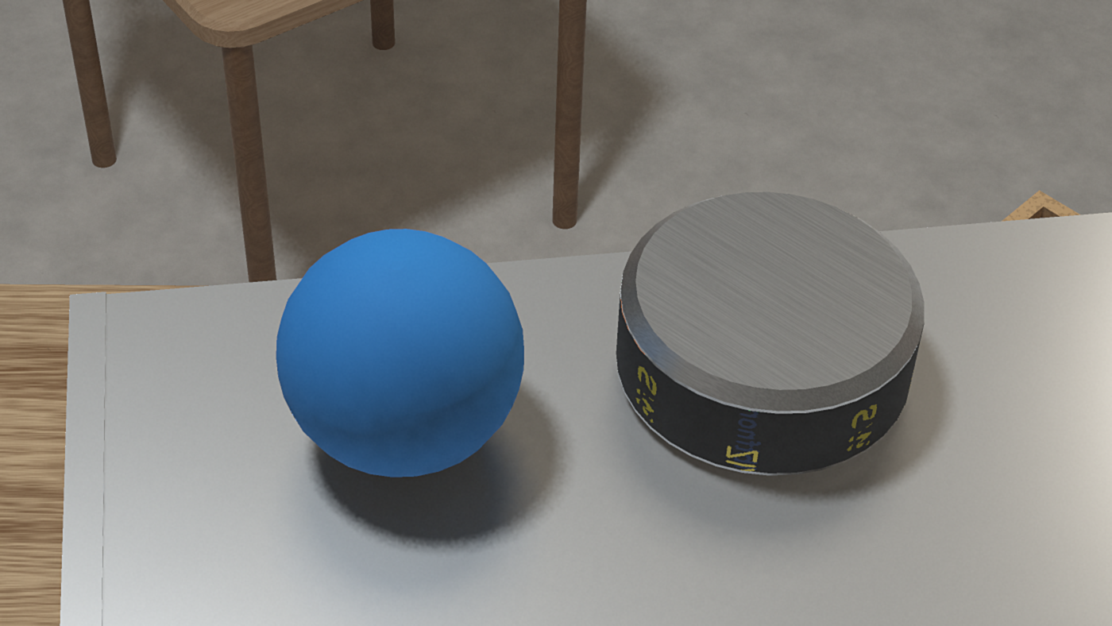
[INFO] nearest pick (the point at (1054, 30), the can near (768, 333)): The can near (768, 333).
[INFO] further back: the point at (1031, 41) or the point at (1085, 354): The point at (1031, 41).
[INFO] distance from camera to the ball near (399, 353): 0.526 metres.
[INFO] the point at (859, 343) distance from viewpoint: 0.564 metres.
[INFO] depth reading for the point at (301, 170): 2.388 metres.
[INFO] the point at (1087, 403) ↔ the point at (312, 95) distance: 1.954 metres.
[INFO] Euclidean the ball near (399, 353)–the can near (768, 333): 0.105 metres.
[INFO] depth diff the point at (312, 95) - the point at (1087, 403): 1.881 metres.
